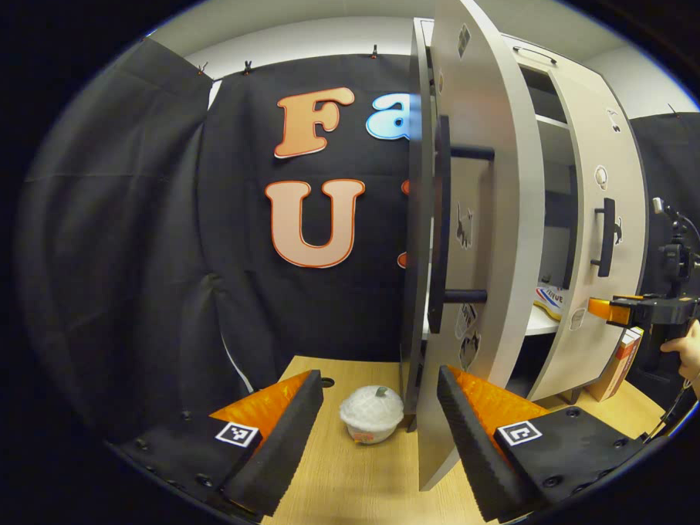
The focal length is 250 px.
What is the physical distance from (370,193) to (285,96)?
21.29 inches

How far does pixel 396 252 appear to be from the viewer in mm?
713

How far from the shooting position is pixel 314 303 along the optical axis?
2.587ft

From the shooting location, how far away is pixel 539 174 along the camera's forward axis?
84mm

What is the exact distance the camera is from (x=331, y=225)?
72.1cm

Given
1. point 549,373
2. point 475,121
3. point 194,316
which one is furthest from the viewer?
point 194,316

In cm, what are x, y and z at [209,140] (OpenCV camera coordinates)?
(-48.9, -45.4, 63.6)

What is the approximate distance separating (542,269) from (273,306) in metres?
0.889

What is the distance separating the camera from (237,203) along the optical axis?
28.80 inches

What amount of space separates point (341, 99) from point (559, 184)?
2.577ft

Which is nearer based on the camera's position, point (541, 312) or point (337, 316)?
point (541, 312)

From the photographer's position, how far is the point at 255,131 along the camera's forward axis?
0.686m

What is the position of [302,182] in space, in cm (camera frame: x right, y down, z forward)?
(-14.7, -27.2, 70.3)

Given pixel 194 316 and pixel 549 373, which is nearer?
pixel 549 373

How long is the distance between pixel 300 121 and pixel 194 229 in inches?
20.26

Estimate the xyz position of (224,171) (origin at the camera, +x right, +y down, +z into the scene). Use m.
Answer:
(-0.420, -0.329, 0.682)

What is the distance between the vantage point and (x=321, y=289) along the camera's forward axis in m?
0.772

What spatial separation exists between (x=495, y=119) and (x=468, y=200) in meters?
0.081

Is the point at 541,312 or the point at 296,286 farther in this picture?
the point at 296,286

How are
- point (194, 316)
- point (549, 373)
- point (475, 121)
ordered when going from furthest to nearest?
point (194, 316) > point (549, 373) > point (475, 121)

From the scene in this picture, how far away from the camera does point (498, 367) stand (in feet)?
0.355

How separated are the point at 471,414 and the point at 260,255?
0.784 metres

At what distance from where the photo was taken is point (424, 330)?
14.49 inches
